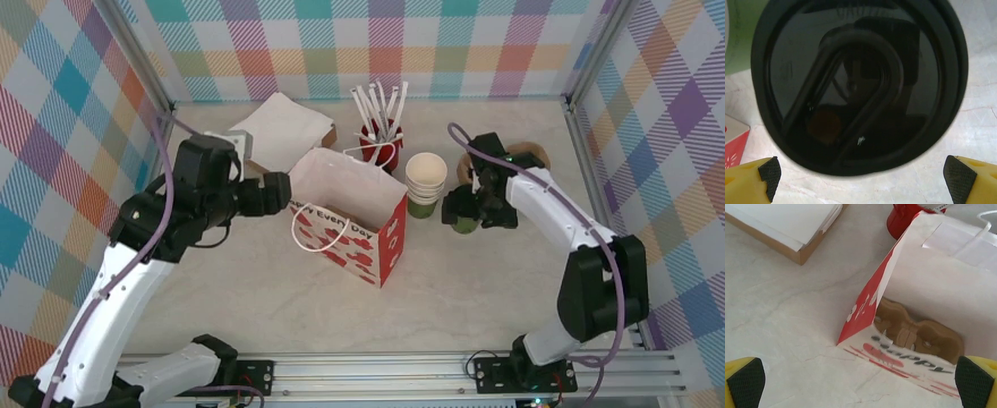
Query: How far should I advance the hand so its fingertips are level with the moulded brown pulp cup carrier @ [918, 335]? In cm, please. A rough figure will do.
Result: 26
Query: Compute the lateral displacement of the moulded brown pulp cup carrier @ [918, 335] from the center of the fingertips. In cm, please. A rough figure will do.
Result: right: 11
